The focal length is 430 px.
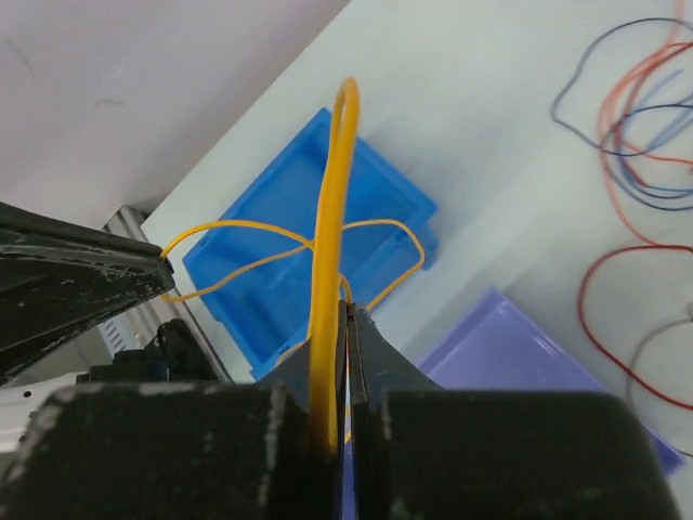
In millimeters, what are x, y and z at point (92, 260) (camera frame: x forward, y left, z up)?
(126, 78, 1)

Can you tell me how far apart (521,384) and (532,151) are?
227 mm

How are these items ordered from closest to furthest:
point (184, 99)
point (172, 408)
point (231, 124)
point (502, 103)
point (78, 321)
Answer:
1. point (172, 408)
2. point (78, 321)
3. point (502, 103)
4. point (184, 99)
5. point (231, 124)

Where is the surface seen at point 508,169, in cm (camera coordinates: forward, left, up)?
(42.8, -15.9, 9.4)

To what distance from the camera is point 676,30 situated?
0.399 meters

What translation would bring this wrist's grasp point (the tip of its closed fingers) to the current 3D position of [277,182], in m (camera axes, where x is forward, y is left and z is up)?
(0.260, 0.070, 0.094)

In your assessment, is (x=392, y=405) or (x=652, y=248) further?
(x=652, y=248)

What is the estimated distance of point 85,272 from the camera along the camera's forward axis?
0.127 metres

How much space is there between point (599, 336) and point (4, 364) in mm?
402

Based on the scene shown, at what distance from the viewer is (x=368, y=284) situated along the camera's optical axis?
36.5 cm

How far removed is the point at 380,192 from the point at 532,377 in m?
0.241

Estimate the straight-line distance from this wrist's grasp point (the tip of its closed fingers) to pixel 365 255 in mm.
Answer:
315

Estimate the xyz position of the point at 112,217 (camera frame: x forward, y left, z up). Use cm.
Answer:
(62.0, 35.3, 6.7)

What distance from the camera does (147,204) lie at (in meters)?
0.643

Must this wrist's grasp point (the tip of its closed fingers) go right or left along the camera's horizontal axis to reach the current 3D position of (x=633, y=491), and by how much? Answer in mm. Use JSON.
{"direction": "right", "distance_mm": 21}

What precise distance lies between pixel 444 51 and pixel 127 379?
0.478 m

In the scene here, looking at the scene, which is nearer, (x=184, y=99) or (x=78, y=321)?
(x=78, y=321)

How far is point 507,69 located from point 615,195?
0.581 ft

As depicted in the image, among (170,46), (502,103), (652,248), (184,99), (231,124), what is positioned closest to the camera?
(652,248)

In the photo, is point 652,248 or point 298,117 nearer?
point 652,248

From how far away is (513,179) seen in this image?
1.391ft

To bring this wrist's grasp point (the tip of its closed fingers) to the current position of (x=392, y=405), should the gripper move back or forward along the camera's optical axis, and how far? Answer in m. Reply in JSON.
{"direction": "back", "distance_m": 0.115}

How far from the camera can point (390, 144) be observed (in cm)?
48.5

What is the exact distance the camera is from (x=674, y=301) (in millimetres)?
352

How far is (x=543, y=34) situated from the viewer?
0.447m

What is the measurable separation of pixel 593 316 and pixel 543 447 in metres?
0.396

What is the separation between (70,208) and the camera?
569 millimetres
